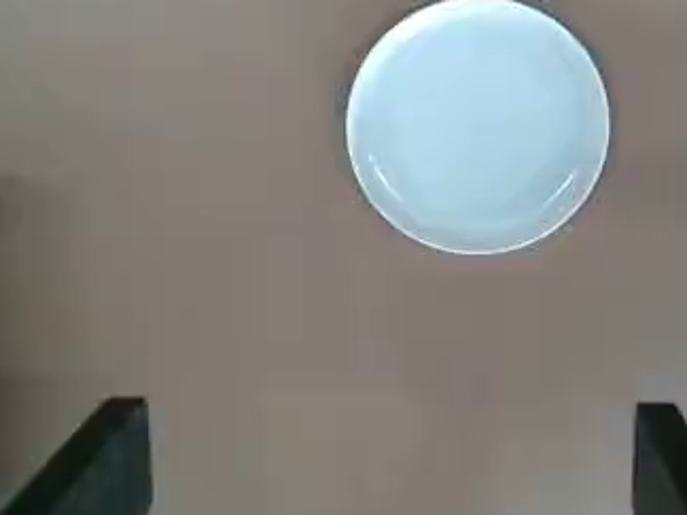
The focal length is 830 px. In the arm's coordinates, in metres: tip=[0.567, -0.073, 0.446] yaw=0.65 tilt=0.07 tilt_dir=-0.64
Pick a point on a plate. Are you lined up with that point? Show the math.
Plate: at (476, 102)
Where the gripper would land: (427, 99)
Error right in the picture: about 0.035 m
Error up in the picture: about -0.002 m
Picture right, in the arm's axes = (cos(yaw), sin(yaw)) = (cos(0.65), sin(0.65)) = (0.796, 0.605)
Picture up, in the arm's axes = (-sin(yaw), cos(yaw)) = (-0.605, 0.796)
Move = error right * picture right + error up * picture up = 0.035 * (0.796, 0.605) + (-0.002) * (-0.605, 0.796) = (0.029, 0.020) m
New position = tip + move = (0.567, -0.073) + (0.029, 0.020) = (0.596, -0.053) m
Length of the move = sqrt(0.029^2 + 0.020^2) = 0.035 m
Lined up (within 0.02 m)? 0.035 >= 0.02, so no
